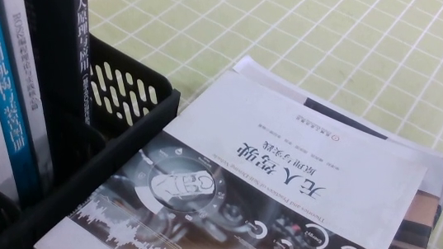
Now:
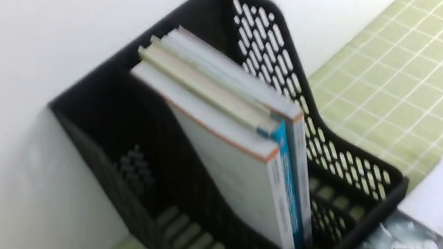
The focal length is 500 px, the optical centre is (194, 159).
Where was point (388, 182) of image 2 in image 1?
[154, 103]
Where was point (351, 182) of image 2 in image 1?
[111, 111]
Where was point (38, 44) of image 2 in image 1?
out of view
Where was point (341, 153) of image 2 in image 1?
[97, 66]
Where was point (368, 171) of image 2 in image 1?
[131, 89]
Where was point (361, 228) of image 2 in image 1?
[110, 152]
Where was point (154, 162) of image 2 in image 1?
out of view
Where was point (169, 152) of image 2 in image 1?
out of view
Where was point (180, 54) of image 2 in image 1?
out of view
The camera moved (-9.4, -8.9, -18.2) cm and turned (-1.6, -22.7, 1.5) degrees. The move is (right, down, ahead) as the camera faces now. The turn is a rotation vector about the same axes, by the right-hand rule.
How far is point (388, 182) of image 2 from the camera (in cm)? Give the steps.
Same point in image 1: (154, 103)
Lens distortion: small
With the camera's turn undone = (154, 103) rotated by (1.6, 22.7, -1.5) degrees = (356, 84)
Parallax in y = 84 - 182 = -98 px
Pixels from centre = 84 - 159 = -75 px
Depth = (focal length * move down - pixels from centre * move ahead) / parallax = (500 * (-8.9) - (-75) * (-18.2)) / (-98) = (-4450 - 1365) / (-98) = -5815 / (-98) = 59.3 cm
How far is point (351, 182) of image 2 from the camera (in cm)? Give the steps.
Same point in image 1: (111, 111)
Lens distortion: small
With the camera's turn undone = (111, 111) rotated by (1.6, 22.7, -1.5) degrees = (311, 96)
Parallax in y = 96 - 182 = -86 px
Pixels from centre = 96 - 159 = -63 px
Depth = (focal length * move down - pixels from centre * move ahead) / parallax = (500 * (-8.9) - (-63) * (-18.2)) / (-86) = (-4450 - 1146.6) / (-86) = -5596.6 / (-86) = 65.1 cm
